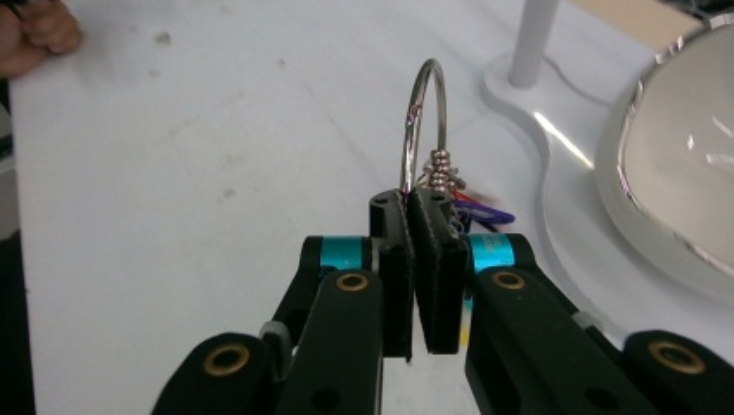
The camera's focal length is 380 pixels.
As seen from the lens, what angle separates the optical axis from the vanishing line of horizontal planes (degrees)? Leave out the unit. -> 60
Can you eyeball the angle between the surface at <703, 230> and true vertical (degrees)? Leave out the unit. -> 77
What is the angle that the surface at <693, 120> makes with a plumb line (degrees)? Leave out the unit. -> 27
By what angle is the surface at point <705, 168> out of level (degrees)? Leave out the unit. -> 37
